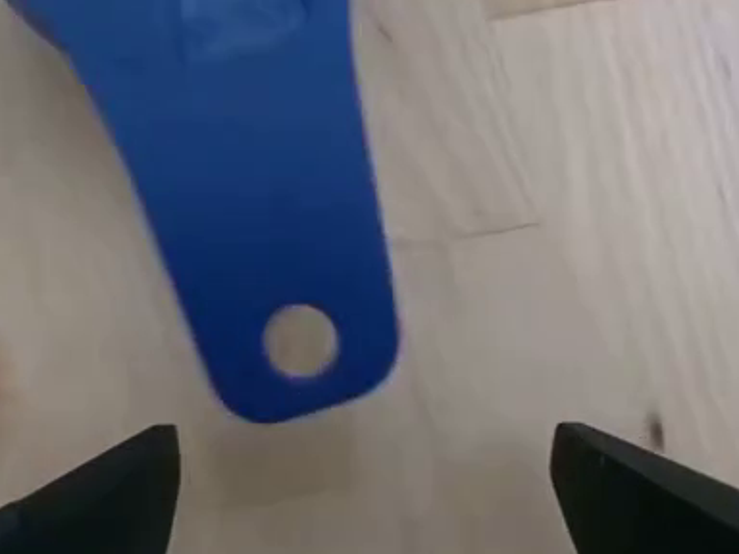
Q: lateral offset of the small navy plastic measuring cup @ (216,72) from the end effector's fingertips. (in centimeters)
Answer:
Left: 2.2 centimeters.
